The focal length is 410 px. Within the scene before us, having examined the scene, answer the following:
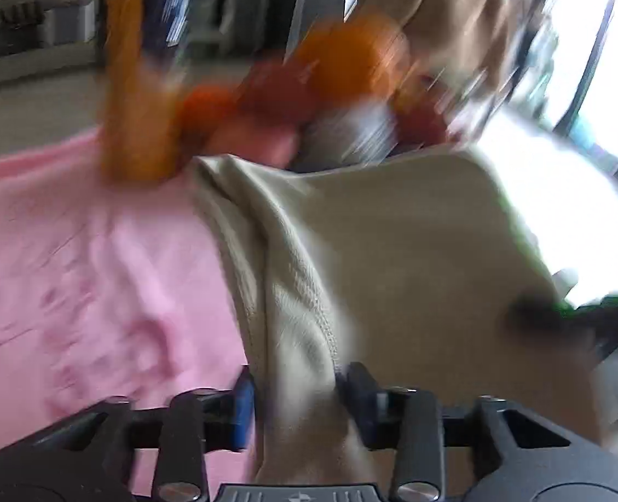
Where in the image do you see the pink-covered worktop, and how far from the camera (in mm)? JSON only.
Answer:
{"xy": [3, 275], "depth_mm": 241}

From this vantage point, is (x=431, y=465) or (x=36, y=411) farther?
(x=36, y=411)

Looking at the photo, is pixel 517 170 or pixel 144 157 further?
pixel 517 170

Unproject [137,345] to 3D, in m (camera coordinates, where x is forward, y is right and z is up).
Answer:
(0.228, -0.105, -0.056)

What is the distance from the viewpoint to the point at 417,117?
448mm

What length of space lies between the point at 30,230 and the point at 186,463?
30.7 cm

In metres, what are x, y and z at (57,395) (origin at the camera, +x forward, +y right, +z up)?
(0.190, -0.144, -0.080)

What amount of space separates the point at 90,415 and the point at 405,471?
69 millimetres

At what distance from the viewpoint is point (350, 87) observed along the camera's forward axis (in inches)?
15.07

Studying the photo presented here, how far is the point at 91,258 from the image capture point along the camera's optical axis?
27.3cm

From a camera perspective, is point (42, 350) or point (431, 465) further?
point (42, 350)

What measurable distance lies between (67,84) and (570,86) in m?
2.733

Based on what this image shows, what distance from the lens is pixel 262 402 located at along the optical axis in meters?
0.121

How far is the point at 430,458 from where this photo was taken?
6.8 centimetres

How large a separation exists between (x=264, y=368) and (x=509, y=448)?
82 millimetres

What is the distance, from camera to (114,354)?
0.718 ft

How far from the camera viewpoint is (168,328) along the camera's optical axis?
242 mm

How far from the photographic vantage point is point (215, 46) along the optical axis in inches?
80.20
